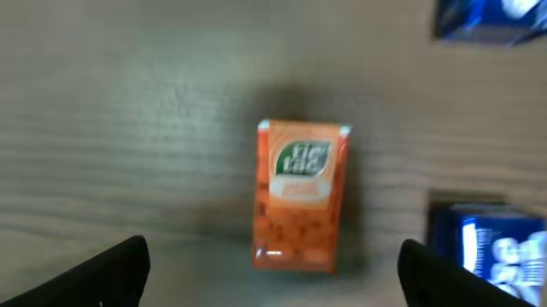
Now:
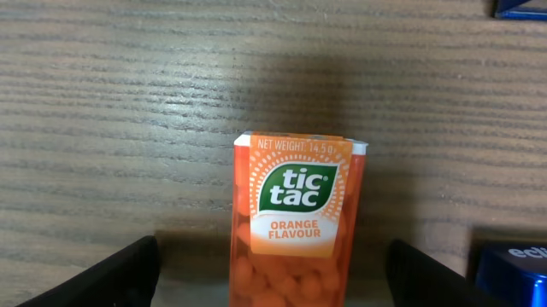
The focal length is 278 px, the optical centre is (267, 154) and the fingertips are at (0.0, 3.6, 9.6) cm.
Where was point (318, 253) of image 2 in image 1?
[317, 206]
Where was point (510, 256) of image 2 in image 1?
[453, 208]
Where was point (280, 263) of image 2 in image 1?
[291, 214]
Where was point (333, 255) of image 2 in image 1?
[328, 208]
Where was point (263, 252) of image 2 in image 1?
[279, 206]
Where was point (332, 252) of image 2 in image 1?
[328, 206]
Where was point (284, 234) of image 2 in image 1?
[293, 192]
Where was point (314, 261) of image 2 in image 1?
[315, 212]
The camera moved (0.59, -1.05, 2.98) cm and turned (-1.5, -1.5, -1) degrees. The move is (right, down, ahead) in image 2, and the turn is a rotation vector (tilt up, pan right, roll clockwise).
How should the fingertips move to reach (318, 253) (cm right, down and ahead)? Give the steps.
In image 1: (317, 206)
Lens distortion: small
Without the rotation = (317, 206) rotated by (1.5, 1.5, 1) degrees = (323, 200)
Disparity in y = 200 - 253 = -53 px
Pixels from centre = 200 - 154 = 46 px
Depth = (focal length * move down - pixels from centre * move ahead) / disparity = (278 * (-1.05) - 46 * 2.98) / (-53) = (-291.9 - 137.08) / (-53) = -428.98 / (-53) = 8.1 cm
Right of the camera = (x - centre x) * depth / focal length = (318 - 267) * 8.1 / 278 = 1.5 cm
Down from the camera = (y - centre y) * depth / focal length = (253 - 154) * 8.1 / 278 = 2.9 cm
From the fingertips = (right, down, depth) - fingertips = (1.5, 2.9, 8.1) - (0.0, 3.6, 9.6) = (1.5, -0.7, -1.5) cm
Between the fingers? maybe
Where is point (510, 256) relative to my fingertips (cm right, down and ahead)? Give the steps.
In image 1: (453, 208)
Lens distortion: small
Without the rotation = (453, 208) rotated by (1.5, 1.5, 1) degrees = (462, 205)
Disparity in y = 205 - 256 = -51 px
Pixels from centre = 205 - 154 = 51 px
Depth = (focal length * move down - pixels from centre * move ahead) / disparity = (278 * (-1.05) - 51 * 2.98) / (-51) = (-291.9 - 151.98) / (-51) = -443.88 / (-51) = 8.7 cm
Right of the camera = (x - centre x) * depth / focal length = (510 - 267) * 8.7 / 278 = 7.6 cm
Down from the camera = (y - centre y) * depth / focal length = (256 - 154) * 8.7 / 278 = 3.2 cm
From the fingertips = (right, down, depth) - fingertips = (7.6, 3.2, 8.7) - (0.0, 3.6, 9.6) = (7.6, -0.4, -0.9) cm
Between the fingers? no
